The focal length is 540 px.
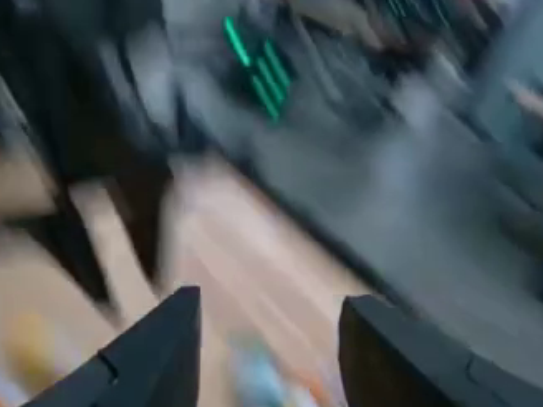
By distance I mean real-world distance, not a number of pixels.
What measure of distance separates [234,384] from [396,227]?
2.682 metres

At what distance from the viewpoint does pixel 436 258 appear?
2.847m

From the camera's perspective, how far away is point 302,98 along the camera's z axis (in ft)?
13.403

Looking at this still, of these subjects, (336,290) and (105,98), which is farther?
(336,290)

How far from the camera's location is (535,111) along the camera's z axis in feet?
10.129

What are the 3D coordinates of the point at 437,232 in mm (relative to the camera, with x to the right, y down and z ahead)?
(942, 168, 3167)

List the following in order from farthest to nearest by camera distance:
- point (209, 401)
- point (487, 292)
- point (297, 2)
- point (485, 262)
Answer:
point (297, 2) > point (485, 262) > point (487, 292) > point (209, 401)

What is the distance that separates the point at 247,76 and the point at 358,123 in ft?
2.931

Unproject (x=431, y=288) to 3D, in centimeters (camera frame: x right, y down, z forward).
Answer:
(73.4, 39.8, 256.1)

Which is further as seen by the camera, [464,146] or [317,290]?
[464,146]

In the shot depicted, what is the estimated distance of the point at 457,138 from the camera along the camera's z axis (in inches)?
155.98

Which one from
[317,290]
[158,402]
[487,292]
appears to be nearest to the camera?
[158,402]

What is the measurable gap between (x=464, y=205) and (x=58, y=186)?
366.3 cm

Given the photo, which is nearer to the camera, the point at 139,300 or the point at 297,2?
the point at 139,300

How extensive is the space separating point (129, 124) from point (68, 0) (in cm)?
8.3

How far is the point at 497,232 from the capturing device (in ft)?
11.410

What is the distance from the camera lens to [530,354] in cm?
232.5

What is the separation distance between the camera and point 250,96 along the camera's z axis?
405.2 centimetres

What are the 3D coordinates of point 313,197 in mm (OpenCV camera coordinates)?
(227, -31, 3044)

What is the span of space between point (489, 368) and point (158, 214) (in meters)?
0.318

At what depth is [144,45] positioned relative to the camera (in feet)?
0.903

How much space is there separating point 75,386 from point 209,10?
417.3cm

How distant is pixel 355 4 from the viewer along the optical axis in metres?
3.898
